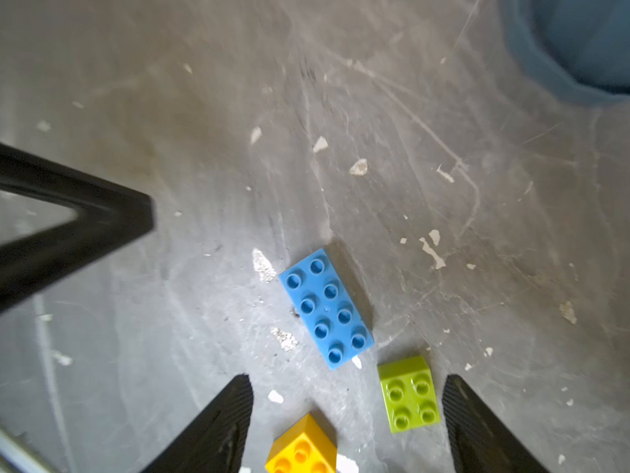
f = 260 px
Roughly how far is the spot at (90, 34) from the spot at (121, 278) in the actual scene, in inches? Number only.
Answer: 5.9
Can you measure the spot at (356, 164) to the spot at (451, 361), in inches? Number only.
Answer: 5.5
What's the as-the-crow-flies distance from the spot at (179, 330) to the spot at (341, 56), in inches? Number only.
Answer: 7.9
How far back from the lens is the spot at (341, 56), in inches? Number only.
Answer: 6.8
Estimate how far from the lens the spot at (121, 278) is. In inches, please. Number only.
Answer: 7.5
